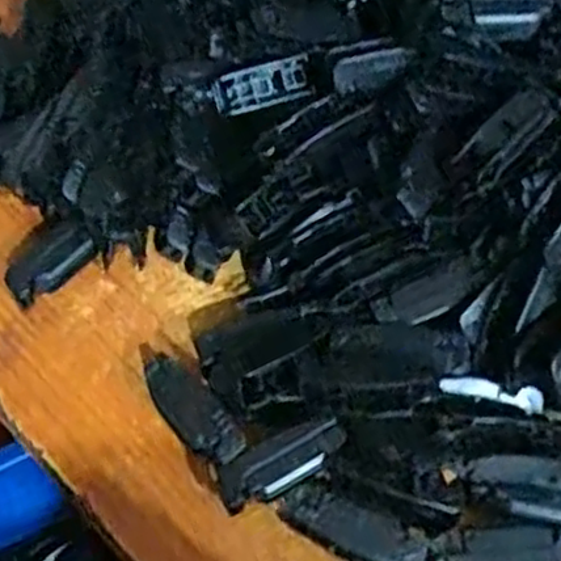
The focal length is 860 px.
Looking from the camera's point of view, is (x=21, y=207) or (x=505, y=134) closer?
(x=505, y=134)

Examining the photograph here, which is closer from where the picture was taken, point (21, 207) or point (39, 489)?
point (21, 207)

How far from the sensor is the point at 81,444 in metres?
0.335

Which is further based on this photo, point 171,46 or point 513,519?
point 171,46

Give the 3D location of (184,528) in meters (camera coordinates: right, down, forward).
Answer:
(-0.035, 0.089, 0.324)

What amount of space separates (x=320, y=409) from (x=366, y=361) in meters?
0.024

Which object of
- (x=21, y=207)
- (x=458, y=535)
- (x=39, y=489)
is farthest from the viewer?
(x=39, y=489)

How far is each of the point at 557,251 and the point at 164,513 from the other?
169mm

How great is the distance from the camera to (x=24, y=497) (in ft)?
2.038

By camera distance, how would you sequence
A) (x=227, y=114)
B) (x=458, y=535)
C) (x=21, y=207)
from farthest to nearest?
(x=21, y=207) > (x=227, y=114) > (x=458, y=535)

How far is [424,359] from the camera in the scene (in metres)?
0.322

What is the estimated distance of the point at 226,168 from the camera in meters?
0.349

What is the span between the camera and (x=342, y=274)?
0.332 meters

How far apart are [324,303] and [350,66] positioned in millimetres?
91

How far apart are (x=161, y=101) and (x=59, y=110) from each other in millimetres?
51

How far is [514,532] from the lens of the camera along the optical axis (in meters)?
0.306

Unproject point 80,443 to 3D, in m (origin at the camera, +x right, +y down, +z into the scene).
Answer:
(-0.076, 0.061, 0.335)

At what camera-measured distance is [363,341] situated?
12.78 inches

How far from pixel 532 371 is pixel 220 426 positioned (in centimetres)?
11.2

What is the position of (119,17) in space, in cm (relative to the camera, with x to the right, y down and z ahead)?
(-7.3, -11.9, 37.7)

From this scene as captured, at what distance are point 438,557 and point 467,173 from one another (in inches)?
5.11

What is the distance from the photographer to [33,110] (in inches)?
14.77

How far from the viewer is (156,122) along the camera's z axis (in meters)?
0.351
